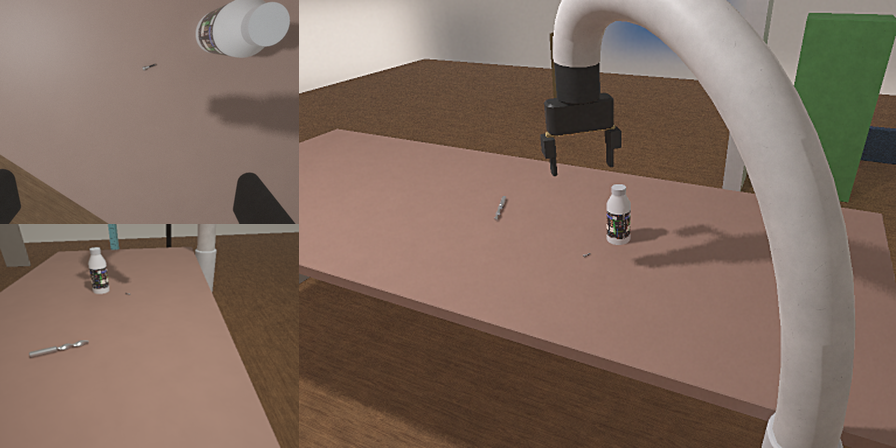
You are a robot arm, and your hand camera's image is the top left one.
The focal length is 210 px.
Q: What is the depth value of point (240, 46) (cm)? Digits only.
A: 18.3
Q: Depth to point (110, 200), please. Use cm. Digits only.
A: 35.6
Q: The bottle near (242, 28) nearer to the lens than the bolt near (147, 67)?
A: Yes.
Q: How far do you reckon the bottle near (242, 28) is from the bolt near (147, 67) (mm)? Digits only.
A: 141
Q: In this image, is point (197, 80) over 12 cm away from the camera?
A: Yes.
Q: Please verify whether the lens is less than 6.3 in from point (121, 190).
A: No.
